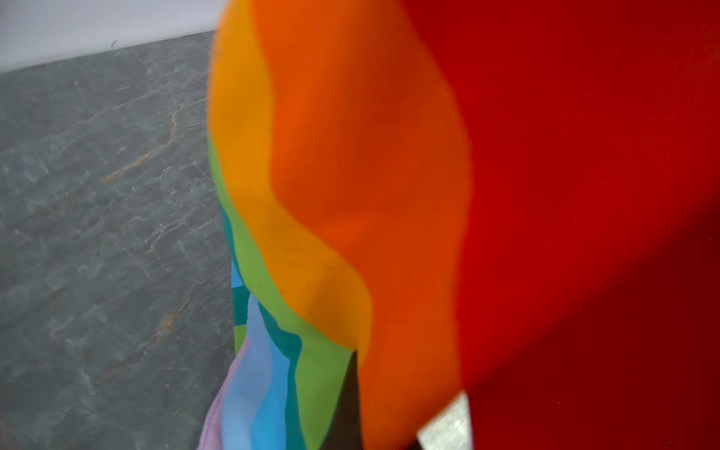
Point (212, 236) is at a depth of 0.27 m.
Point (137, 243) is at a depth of 0.25 m.
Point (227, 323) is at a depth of 0.24 m.
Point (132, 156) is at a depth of 0.29 m.
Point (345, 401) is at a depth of 0.07 m.
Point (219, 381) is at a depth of 0.22 m.
